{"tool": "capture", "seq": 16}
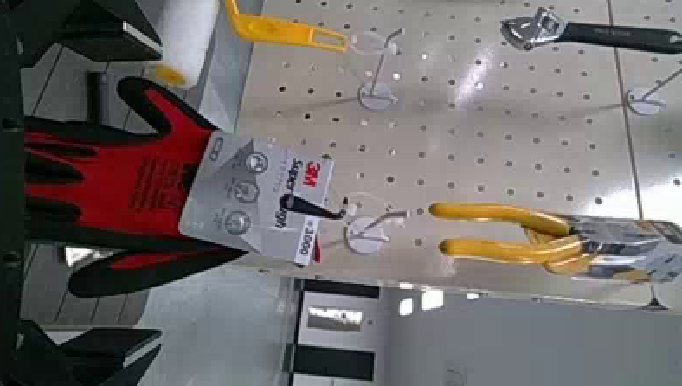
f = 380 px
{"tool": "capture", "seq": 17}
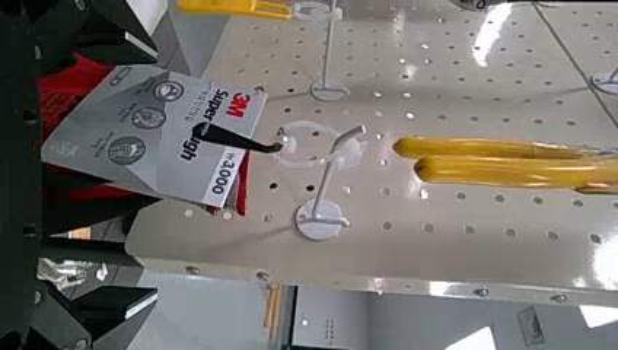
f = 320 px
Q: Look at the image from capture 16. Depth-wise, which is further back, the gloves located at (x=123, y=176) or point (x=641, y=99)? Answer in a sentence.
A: Of the pair the gloves located at (x=123, y=176) and point (x=641, y=99), the one farther out is point (x=641, y=99).
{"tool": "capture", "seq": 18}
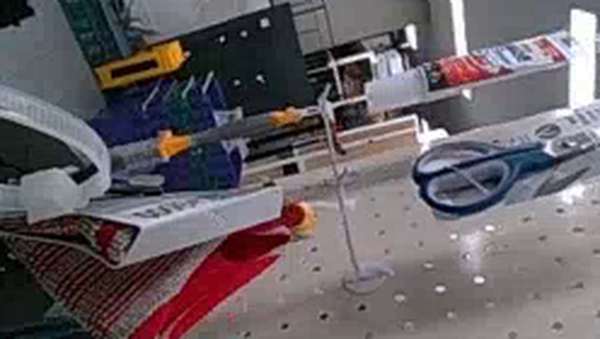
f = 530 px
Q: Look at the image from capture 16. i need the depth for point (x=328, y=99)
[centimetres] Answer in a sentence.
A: The depth of point (x=328, y=99) is 38.1 cm.
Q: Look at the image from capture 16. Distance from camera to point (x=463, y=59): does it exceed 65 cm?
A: nope
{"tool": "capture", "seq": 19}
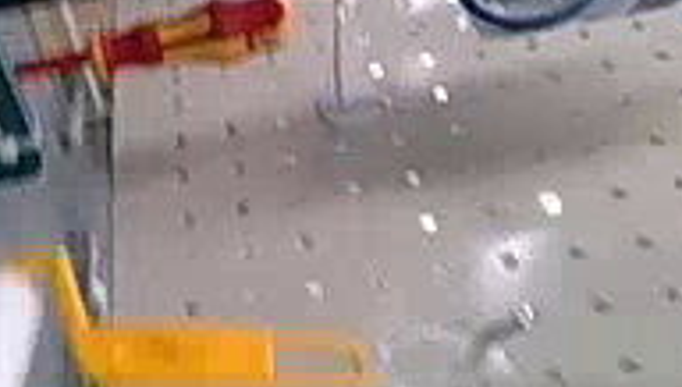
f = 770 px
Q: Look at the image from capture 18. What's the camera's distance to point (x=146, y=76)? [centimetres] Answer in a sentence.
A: By my estimate, point (x=146, y=76) is 287.0 cm from the camera.
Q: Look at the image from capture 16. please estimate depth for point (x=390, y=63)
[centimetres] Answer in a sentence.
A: The depth at point (x=390, y=63) is 39.7 cm.
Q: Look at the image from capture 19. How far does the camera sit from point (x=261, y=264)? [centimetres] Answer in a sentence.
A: Point (x=261, y=264) is at a depth of 36.6 cm.
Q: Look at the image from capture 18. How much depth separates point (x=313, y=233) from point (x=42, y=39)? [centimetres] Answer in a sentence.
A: The depth of point (x=42, y=39) minus the depth of point (x=313, y=233) comes out to 191.0 cm.
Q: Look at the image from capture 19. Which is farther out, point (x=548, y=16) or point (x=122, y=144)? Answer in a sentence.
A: Of point (x=548, y=16) and point (x=122, y=144), the more remote from the camera is point (x=122, y=144).
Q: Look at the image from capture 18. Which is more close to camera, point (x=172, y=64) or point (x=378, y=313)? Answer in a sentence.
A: Between point (x=172, y=64) and point (x=378, y=313), the one more in the foreground is point (x=378, y=313).
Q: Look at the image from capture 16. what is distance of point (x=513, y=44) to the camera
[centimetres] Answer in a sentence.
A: Looking through the camera, point (x=513, y=44) is about 31.1 cm away.
